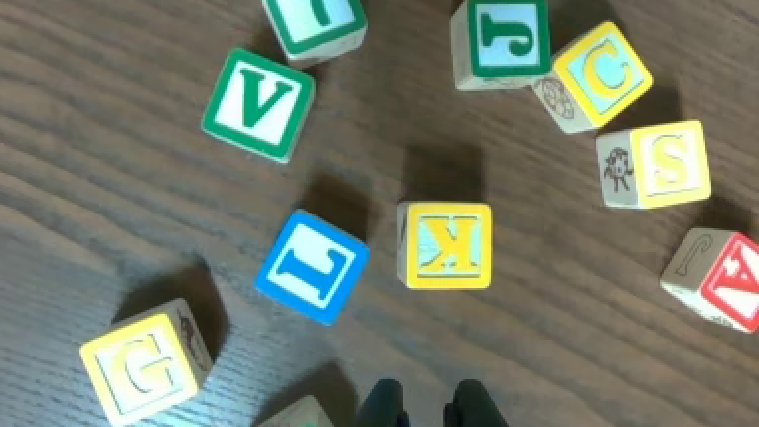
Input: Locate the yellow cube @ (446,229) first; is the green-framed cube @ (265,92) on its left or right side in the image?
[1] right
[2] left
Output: [2] left
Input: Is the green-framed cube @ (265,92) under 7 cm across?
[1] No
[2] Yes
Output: [2] Yes
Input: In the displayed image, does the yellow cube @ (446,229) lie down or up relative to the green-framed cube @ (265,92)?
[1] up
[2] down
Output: [2] down
